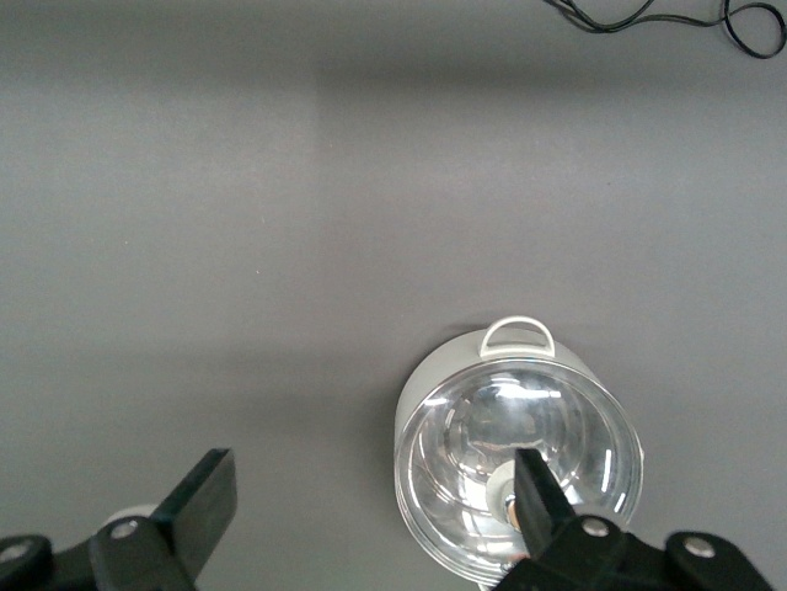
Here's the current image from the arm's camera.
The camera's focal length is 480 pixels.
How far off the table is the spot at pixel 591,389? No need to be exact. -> 5 inches
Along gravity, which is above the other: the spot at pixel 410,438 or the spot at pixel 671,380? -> The spot at pixel 410,438
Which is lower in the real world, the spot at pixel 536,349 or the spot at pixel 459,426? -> The spot at pixel 459,426
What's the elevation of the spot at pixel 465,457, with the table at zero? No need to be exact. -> 1 inch
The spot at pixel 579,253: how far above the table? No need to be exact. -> 0 inches
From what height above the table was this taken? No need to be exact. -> 22 inches
